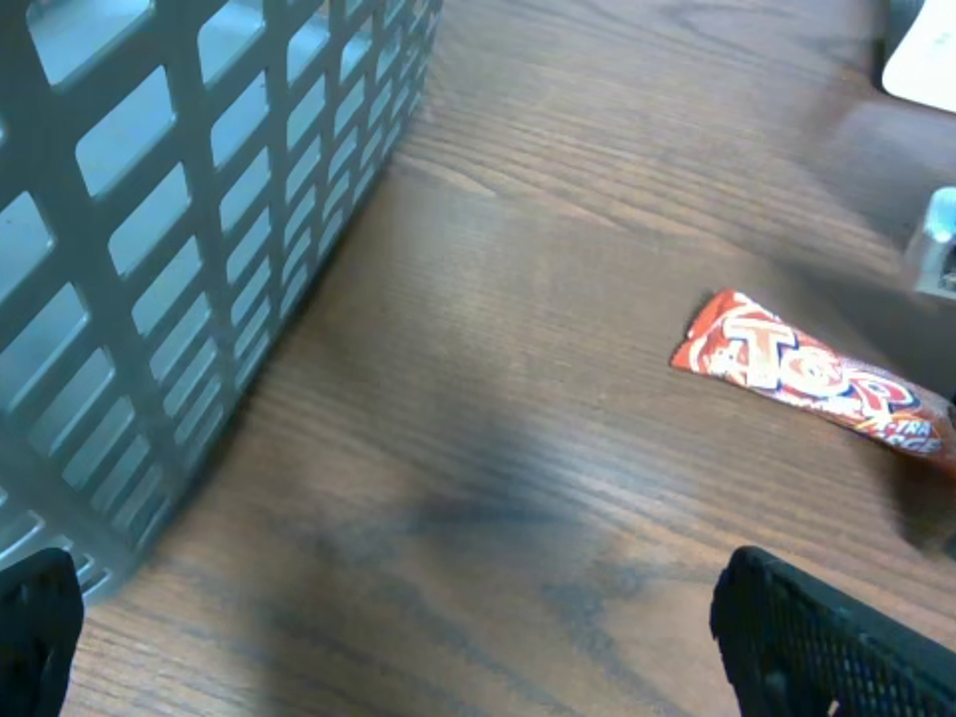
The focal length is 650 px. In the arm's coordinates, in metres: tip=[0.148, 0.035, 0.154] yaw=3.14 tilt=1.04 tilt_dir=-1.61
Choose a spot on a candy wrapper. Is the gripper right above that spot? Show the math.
Candy wrapper: at (745, 349)
Where the gripper would land: (351, 701)
Error right in the picture: about 0.185 m
Error up in the picture: about 0.150 m
Picture right, in the arm's axes = (cos(yaw), sin(yaw)) = (cos(3.14), sin(3.14)) = (-1.000, 0.002)
Picture up, in the arm's axes = (-sin(yaw), cos(yaw)) = (-0.002, -1.000)
Move = error right * picture right + error up * picture up = 0.185 * (-1.000, 0.002) + 0.150 * (-0.002, -1.000) = (-0.185, -0.150) m
Goal = tip + move = (0.148, 0.035) + (-0.185, -0.150) = (-0.037, -0.115) m
Length of the move = sqrt((-0.185)^2 + (-0.150)^2) = 0.238 m
Lined up (within 0.02 m)? 0.238 >= 0.02, so no
